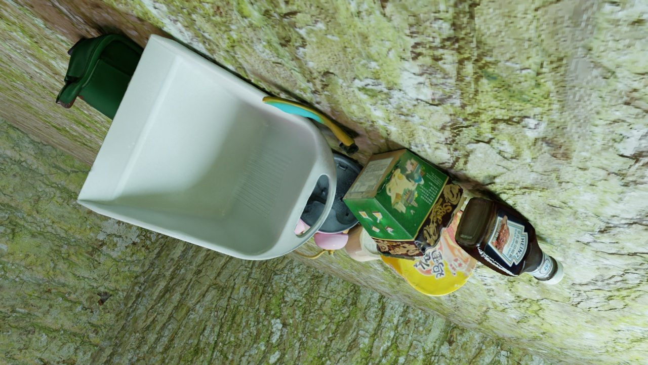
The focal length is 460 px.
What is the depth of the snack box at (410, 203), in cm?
60.3
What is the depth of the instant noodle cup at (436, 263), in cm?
73.5
